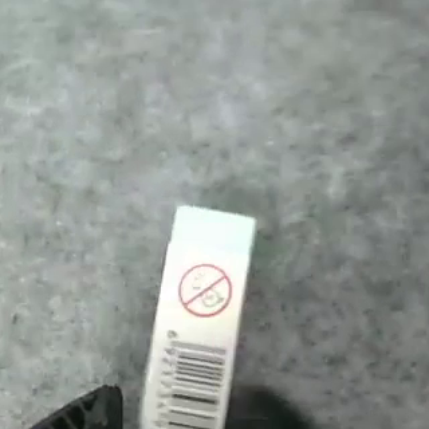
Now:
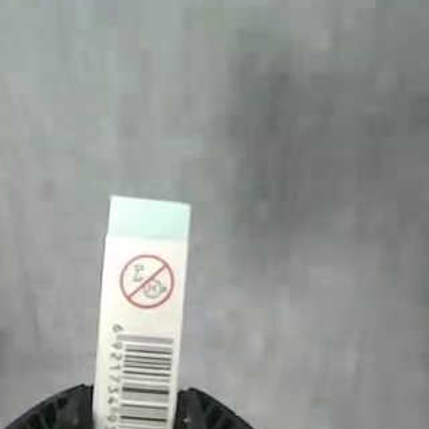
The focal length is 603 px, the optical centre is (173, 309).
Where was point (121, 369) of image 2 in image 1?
moved
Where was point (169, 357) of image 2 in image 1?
moved
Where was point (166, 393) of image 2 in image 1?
moved
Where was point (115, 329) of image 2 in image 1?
moved
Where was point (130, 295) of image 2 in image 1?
moved
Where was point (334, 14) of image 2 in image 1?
[364, 348]
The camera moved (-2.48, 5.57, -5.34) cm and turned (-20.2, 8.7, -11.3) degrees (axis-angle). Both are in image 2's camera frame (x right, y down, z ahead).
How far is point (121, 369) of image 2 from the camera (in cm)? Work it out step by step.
Match in image 1: it moved, so can't triangulate
Depth ≈ 12.3 cm
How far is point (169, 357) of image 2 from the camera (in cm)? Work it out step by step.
Match in image 1: it moved, so can't triangulate
Depth ≈ 12.2 cm
